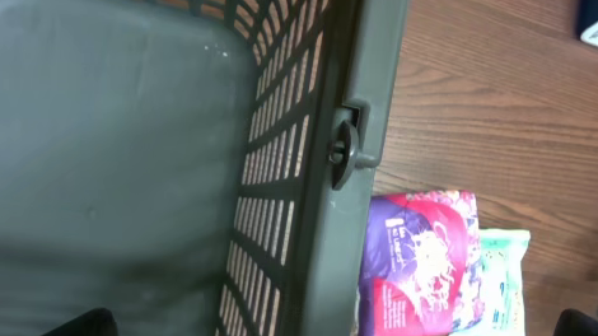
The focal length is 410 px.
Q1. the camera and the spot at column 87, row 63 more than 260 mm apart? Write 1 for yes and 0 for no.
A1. 1

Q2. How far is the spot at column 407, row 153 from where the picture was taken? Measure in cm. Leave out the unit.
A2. 43.0

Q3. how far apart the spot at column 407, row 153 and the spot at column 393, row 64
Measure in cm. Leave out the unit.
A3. 30.8

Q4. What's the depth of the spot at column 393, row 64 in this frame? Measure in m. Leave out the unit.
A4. 0.135

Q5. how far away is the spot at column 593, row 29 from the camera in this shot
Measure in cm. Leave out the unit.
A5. 45.2

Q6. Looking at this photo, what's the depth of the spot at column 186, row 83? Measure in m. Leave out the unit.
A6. 0.388

